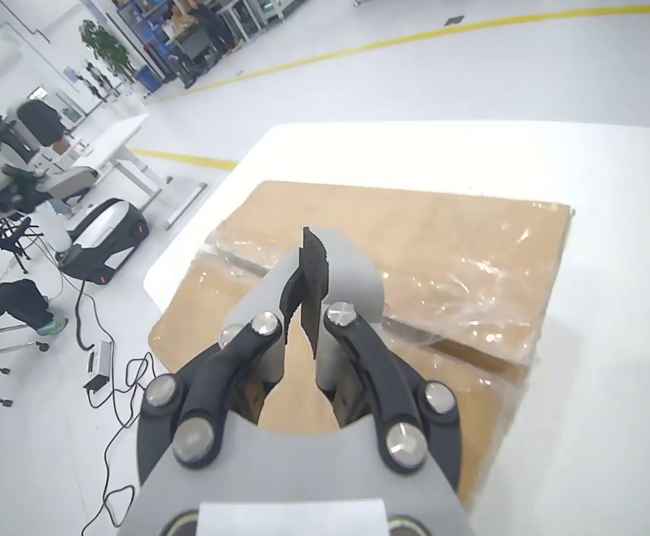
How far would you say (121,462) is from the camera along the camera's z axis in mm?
1147

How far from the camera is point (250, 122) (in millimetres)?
2339

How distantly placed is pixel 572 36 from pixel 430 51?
77.5 centimetres

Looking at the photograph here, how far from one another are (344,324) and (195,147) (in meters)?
3.065

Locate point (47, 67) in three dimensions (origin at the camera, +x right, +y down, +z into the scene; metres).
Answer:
(-4.697, -3.377, 3.903)

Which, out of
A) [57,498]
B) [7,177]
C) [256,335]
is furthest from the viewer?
[57,498]

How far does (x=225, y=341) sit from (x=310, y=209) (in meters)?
0.217

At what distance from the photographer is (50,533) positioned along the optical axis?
3.595 feet

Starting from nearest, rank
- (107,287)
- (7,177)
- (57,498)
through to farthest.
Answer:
(7,177) → (57,498) → (107,287)

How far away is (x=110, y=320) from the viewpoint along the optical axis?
1711 mm

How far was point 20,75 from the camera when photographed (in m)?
3.701

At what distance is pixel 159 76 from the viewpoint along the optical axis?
4420 mm

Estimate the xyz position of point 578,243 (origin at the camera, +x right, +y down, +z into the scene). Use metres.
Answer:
(0.279, -0.027, 0.312)

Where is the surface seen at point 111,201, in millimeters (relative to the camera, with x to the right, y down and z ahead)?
(-1640, -505, 1979)

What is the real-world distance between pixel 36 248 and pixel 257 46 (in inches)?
154.11

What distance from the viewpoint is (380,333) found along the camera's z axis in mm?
97

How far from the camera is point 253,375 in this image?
0.080 metres

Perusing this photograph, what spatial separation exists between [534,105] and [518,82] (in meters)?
0.212

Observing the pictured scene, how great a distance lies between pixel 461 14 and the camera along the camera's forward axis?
181.5 centimetres

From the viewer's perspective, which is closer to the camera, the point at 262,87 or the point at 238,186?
the point at 238,186

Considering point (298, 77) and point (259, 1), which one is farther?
point (259, 1)

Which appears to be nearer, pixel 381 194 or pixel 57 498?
pixel 381 194

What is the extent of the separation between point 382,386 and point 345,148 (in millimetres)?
590
